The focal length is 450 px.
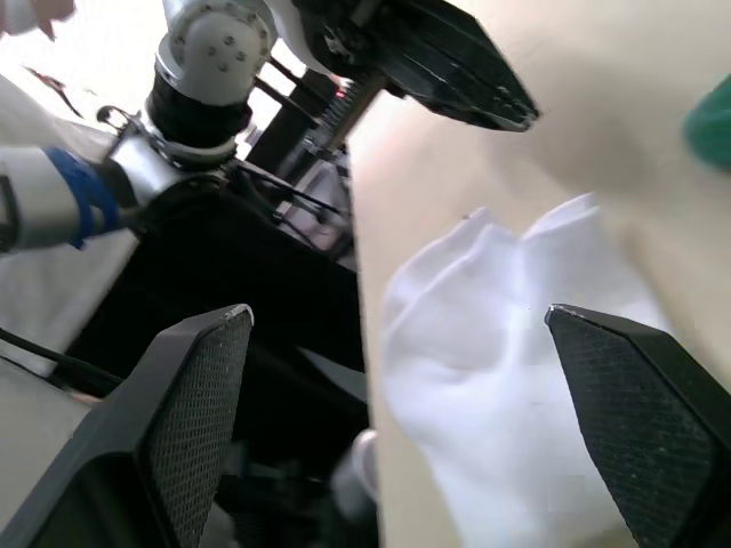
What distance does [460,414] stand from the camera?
0.555 feet

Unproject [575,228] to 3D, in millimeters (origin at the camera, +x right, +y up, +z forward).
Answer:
(75, 15, 160)

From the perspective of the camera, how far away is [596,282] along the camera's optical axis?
154 millimetres

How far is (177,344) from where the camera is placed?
0.07 metres

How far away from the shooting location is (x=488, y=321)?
17.9 centimetres

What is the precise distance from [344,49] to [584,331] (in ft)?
0.46

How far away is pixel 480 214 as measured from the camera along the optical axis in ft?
0.69

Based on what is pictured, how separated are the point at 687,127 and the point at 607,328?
0.12 metres

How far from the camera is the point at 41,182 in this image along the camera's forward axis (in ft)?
0.85

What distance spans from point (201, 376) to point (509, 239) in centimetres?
15.0

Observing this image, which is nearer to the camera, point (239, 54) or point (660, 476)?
point (660, 476)

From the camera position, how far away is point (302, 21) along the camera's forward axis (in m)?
0.18

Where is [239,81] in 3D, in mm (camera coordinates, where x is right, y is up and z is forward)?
(-72, 108, 254)

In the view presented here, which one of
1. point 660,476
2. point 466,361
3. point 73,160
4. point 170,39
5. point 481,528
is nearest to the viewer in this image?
point 660,476

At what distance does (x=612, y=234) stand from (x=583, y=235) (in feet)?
0.04

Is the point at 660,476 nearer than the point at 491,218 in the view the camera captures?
Yes

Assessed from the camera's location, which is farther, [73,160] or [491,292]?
[73,160]

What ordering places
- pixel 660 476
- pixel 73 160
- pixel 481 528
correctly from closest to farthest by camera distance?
pixel 660 476 → pixel 481 528 → pixel 73 160

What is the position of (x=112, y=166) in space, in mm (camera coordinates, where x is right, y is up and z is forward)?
(-168, 70, 295)

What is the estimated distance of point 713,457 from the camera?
56 mm

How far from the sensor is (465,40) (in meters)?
0.14

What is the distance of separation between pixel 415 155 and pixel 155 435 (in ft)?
0.93
